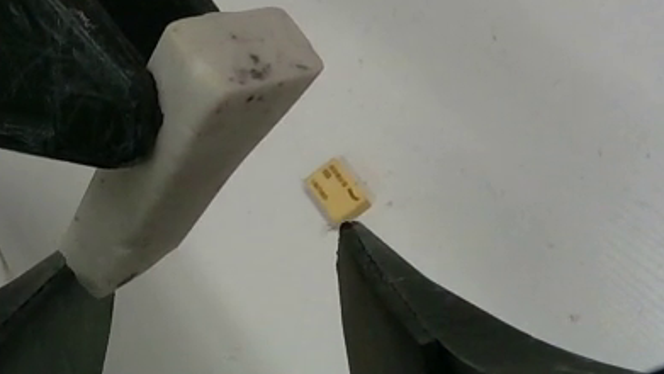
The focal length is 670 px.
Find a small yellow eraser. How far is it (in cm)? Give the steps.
Position in the image: (338, 191)
Opposite edges: (316, 207), (357, 178)
Size in the image = √((357 − 316)² + (207 − 178)²) = 50 px
Actual size ≈ 2.8 cm
Depth = focal length × actual size / size in the image = 670 × 2.8 / 50 = 37.5 cm
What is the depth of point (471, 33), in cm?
38.1
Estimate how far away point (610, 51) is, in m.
0.346
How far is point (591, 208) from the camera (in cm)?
32.2
